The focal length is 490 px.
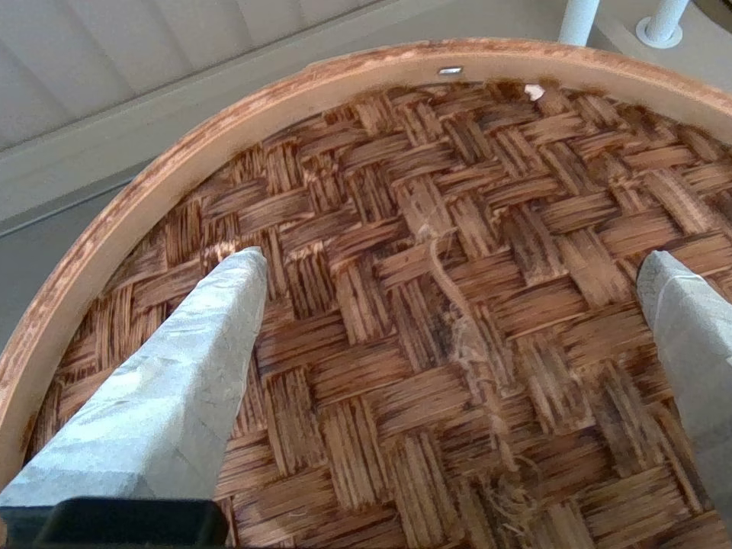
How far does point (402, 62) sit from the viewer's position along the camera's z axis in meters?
0.185

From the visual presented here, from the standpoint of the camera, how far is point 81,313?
0.548ft

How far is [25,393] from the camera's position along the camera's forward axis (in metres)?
0.151

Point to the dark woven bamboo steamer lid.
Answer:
(455, 320)

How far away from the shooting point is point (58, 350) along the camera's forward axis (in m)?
0.162

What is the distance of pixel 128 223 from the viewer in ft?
0.574
